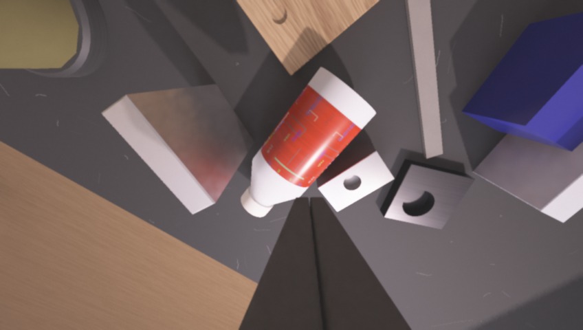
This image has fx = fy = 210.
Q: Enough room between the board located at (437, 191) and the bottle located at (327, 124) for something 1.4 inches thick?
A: Yep
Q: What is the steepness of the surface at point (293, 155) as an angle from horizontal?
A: 14 degrees
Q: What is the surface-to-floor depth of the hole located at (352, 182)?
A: 0.3 inches
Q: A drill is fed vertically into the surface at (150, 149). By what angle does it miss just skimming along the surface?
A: 90 degrees
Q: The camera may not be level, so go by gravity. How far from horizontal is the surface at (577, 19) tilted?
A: 90 degrees
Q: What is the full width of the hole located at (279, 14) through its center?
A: 0.5 inches
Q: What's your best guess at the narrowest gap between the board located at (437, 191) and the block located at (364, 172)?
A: 0.8 inches
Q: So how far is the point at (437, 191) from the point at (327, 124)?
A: 5.9 inches
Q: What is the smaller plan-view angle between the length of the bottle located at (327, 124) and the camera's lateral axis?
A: 53 degrees
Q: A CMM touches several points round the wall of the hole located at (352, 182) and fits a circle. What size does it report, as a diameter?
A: 0.7 inches
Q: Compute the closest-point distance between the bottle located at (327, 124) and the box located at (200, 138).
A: 0.3 inches
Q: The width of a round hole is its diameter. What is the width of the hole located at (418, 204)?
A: 1.3 inches
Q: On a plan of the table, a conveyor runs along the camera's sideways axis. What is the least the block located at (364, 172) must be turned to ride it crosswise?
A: 49 degrees
